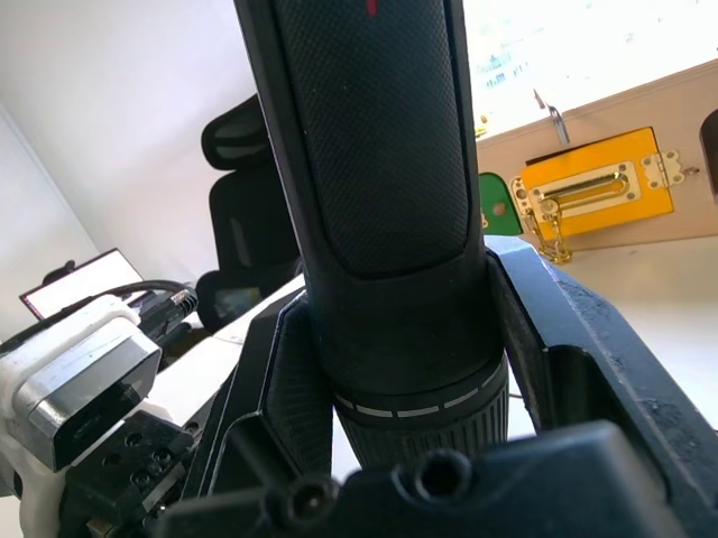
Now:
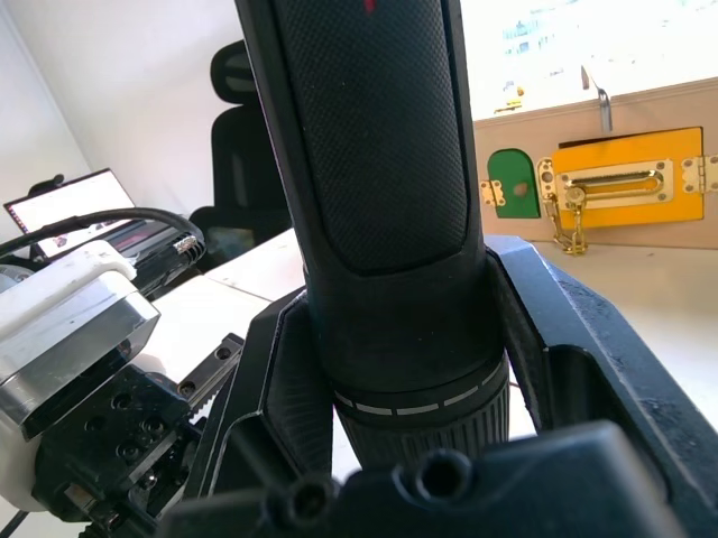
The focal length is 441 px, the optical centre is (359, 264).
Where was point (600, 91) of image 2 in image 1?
[551, 108]
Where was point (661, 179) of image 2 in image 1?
[626, 180]
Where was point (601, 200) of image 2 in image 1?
[575, 207]
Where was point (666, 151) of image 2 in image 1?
[625, 154]
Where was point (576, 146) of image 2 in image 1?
[541, 161]
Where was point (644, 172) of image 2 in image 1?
[609, 175]
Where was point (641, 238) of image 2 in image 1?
[621, 238]
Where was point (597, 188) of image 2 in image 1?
[569, 197]
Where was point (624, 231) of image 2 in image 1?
[604, 234]
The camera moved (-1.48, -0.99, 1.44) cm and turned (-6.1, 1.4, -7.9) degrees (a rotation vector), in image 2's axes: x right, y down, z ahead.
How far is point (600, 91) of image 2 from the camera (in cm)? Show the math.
In image 1: (551, 108)
Lens distortion: small
Corrected for the turn = (551, 108) rotated by (6.1, -1.4, 7.9) degrees = (569, 84)
Disparity in x = 569 - 600 = -31 px
Pixels from centre = 569 - 359 = 210 px
Depth = (focal length × move right - pixels from centre × move ahead) / disparity = (441 × (-1.48) - 210 × 1.44) / (-31) = (-652.68 - 302.4) / (-31) = -955.08 / (-31) = 30.8 cm
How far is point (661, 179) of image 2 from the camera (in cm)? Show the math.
In image 1: (626, 180)
Lens distortion: small
Corrected for the turn = (626, 180) rotated by (6.1, -1.4, 7.9) degrees = (629, 169)
Disparity in x = 629 - 661 = -32 px
Pixels from centre = 629 - 359 = 270 px
Depth = (focal length × move right - pixels from centre × move ahead) / disparity = (441 × (-1.48) - 270 × 1.44) / (-32) = (-652.68 - 388.8) / (-32) = -1041.48 / (-32) = 32.5 cm
